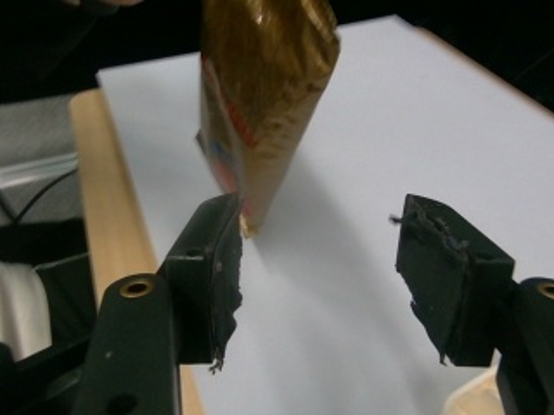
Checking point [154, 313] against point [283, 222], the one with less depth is point [154, 313].
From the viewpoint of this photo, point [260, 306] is 297 mm away.
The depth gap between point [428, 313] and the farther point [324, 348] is 186 mm.
